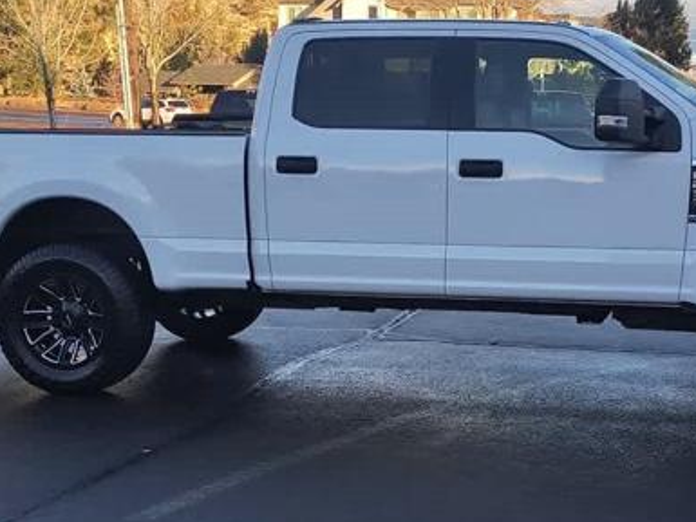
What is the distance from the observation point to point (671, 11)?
182 ft

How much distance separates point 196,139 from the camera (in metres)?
6.42

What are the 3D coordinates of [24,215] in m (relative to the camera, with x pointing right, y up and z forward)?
(-1.99, 0.28, 6.95)

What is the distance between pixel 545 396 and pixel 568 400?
0.16 meters

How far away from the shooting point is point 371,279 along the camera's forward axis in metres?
6.25

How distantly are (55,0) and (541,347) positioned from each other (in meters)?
22.7

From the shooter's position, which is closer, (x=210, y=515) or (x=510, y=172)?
(x=210, y=515)

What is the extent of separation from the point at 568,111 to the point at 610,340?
3.01m

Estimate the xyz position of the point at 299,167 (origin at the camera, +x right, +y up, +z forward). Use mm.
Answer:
(-273, 530, 6238)

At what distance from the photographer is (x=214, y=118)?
25.5ft

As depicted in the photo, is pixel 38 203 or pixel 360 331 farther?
pixel 360 331

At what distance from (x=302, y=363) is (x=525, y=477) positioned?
284 centimetres

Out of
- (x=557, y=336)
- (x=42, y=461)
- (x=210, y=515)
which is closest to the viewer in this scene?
(x=210, y=515)

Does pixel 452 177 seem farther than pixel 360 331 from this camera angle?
No

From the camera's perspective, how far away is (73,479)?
525cm

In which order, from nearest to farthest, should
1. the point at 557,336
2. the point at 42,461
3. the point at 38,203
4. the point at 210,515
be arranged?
the point at 210,515 → the point at 42,461 → the point at 38,203 → the point at 557,336

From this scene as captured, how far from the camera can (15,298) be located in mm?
6889

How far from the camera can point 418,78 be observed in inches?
245

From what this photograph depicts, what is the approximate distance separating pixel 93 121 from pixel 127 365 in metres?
47.9

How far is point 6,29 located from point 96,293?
23669 millimetres

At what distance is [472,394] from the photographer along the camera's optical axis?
678 centimetres

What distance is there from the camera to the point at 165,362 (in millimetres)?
7855

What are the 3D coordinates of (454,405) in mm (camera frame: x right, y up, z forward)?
(635, -861, 6524)
